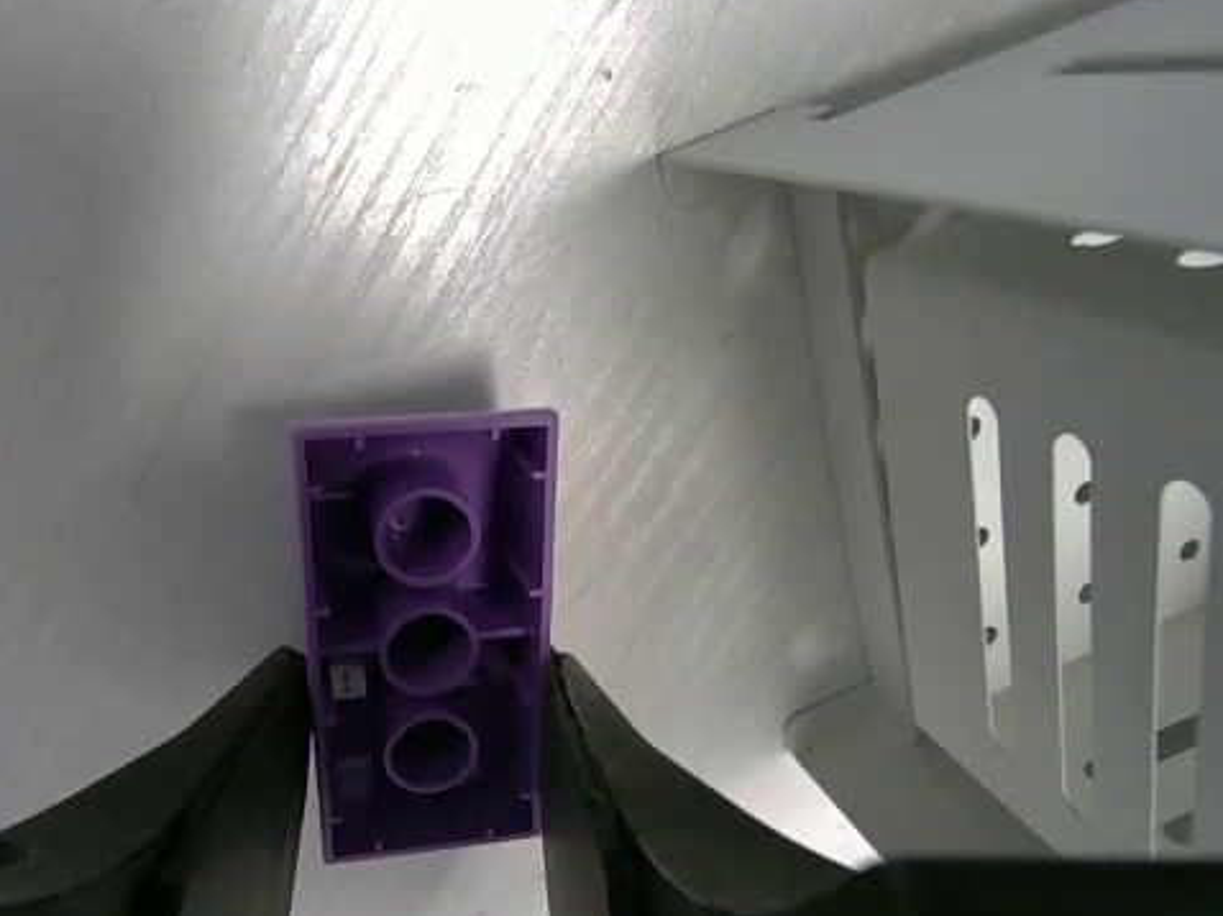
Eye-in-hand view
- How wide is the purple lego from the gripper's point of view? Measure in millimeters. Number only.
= 31
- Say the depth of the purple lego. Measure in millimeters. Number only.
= 128
